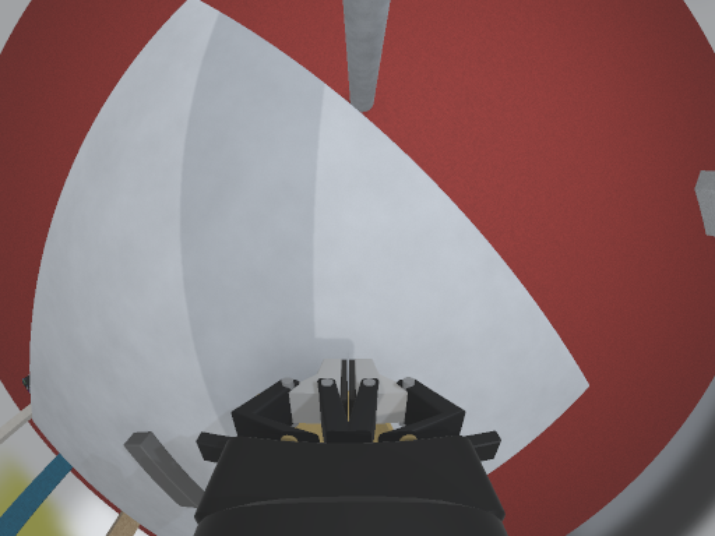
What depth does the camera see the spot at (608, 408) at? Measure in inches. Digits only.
52.4
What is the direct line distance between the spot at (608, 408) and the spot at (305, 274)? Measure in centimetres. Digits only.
236.5
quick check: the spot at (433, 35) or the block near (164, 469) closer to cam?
block near (164, 469)
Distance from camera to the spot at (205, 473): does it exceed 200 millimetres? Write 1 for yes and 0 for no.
1
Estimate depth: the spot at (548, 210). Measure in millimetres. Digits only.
1066
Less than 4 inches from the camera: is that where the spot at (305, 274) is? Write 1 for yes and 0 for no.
0
